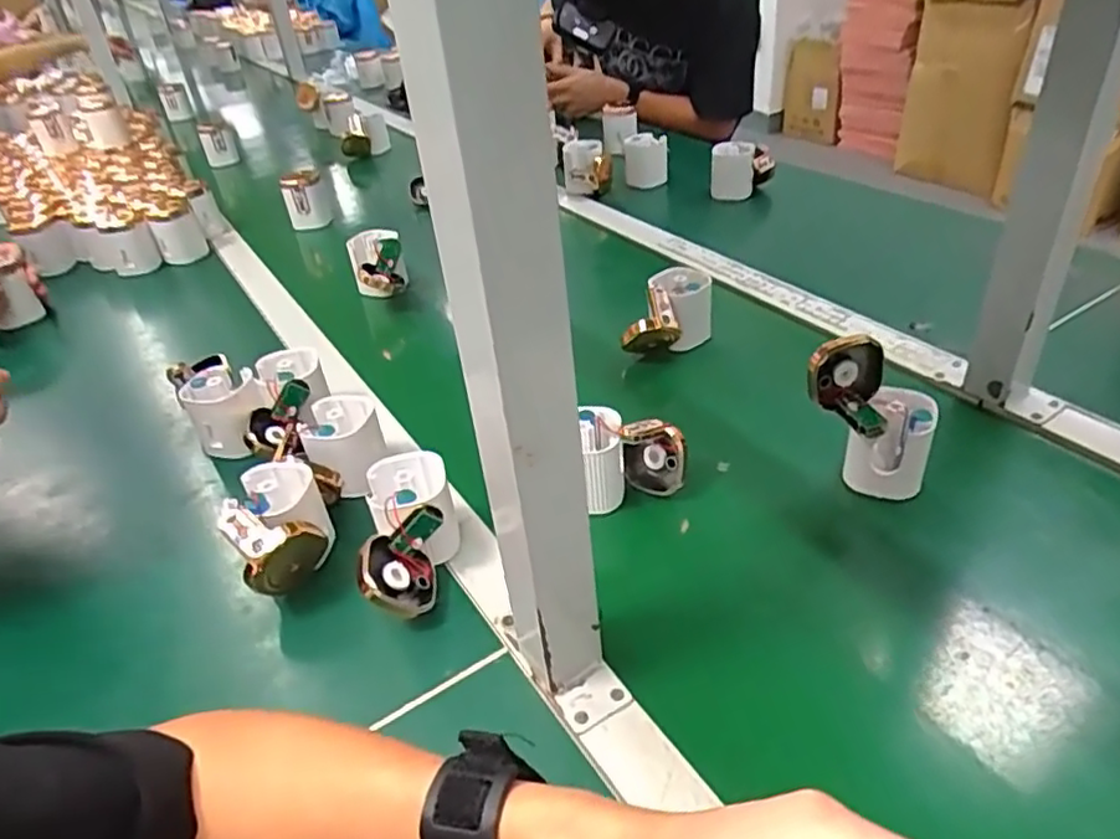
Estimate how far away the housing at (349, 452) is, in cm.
59.4
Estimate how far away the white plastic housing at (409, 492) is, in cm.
52.6
